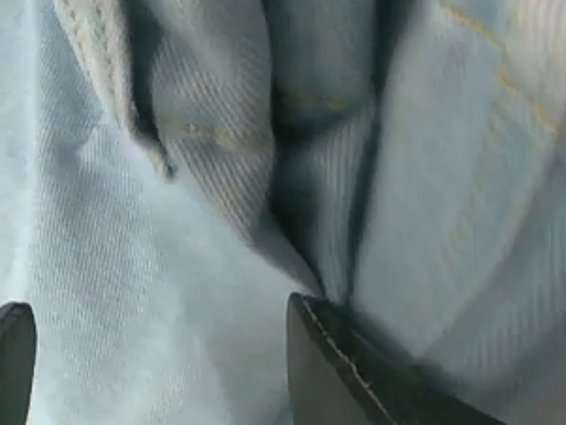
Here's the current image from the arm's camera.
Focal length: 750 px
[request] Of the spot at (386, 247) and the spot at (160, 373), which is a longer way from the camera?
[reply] The spot at (160, 373)
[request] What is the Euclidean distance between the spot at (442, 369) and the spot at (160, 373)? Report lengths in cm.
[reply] 7.4 cm
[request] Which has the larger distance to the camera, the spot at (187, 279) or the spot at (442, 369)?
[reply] The spot at (187, 279)
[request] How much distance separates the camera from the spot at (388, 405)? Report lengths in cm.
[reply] 9.2 cm
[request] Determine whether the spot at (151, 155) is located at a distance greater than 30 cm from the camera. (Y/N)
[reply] N
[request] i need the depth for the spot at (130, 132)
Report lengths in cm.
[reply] 12.8 cm
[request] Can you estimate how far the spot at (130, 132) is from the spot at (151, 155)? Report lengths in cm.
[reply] 0.7 cm
